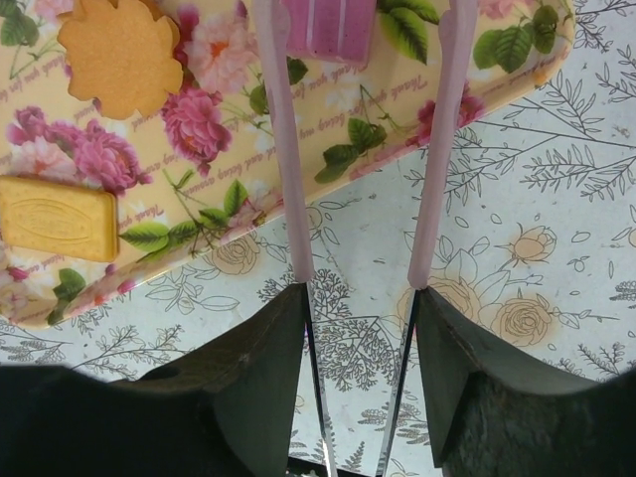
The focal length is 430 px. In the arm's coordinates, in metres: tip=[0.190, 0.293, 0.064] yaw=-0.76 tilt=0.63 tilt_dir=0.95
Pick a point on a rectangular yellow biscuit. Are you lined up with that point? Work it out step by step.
Rectangular yellow biscuit: pixel (56, 216)
Going straight down, the gripper lands at: (374, 250)
Offset right in the image ≈ -0.149 m
Offset up in the image ≈ 0.018 m
Image right, in the arm's axes = (cos(yaw), sin(yaw)) = (cos(-0.76), sin(-0.76)) = (0.725, -0.689)
Image up, in the arm's axes = (-sin(yaw), cos(yaw)) = (0.689, 0.725)
Move = offset right × image right + offset up × image up = -0.149 × (0.725, -0.689) + 0.018 × (0.689, 0.725) = (-0.096, 0.116) m
Target = tip + move = (0.190, 0.293) + (-0.096, 0.116) = (0.094, 0.409) m
Length of the move = √((-0.096)² + 0.116²) = 0.151 m
Lined up (within 0.02 m)? 0.151 ≥ 0.02, so no
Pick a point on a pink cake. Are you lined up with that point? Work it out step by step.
Pink cake: pixel (331, 22)
Going straight down, the gripper lands at: (374, 250)
Offset right in the image ≈ -0.012 m
Offset up in the image ≈ 0.092 m
Image right, in the arm's axes = (cos(yaw), sin(yaw)) = (cos(-0.76), sin(-0.76)) = (0.725, -0.689)
Image up, in the arm's axes = (-sin(yaw), cos(yaw)) = (0.689, 0.725)
Move = offset right × image right + offset up × image up = -0.012 × (0.725, -0.689) + 0.092 × (0.689, 0.725) = (0.055, 0.075) m
Target = tip + move = (0.190, 0.293) + (0.055, 0.075) = (0.245, 0.368) m
Length of the move = √(0.055² + 0.075²) = 0.093 m
Lined up (within 0.02 m)? 0.093 ≥ 0.02, so no
